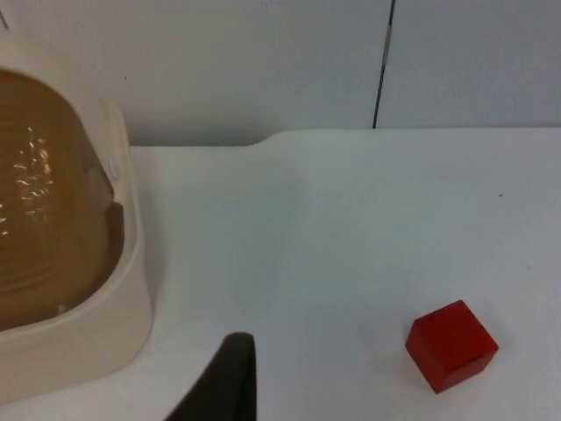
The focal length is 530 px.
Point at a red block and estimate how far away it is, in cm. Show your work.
Pixel: (450, 345)
Endpoints: (417, 365), (481, 324)
Apparent size = sqrt((481 - 417)**2 + (365 - 324)**2) = 76 px
True size ~ 6.6 cm
Distance = focal length * true size / apparent size = 530 * 6.6 / 76 = 46.0 cm
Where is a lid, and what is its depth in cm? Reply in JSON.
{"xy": [43, 202], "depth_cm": 35.6}
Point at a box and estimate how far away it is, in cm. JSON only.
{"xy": [79, 334], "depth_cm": 39.6}
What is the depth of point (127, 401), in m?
0.467
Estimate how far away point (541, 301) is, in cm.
52.0
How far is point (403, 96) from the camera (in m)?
0.644
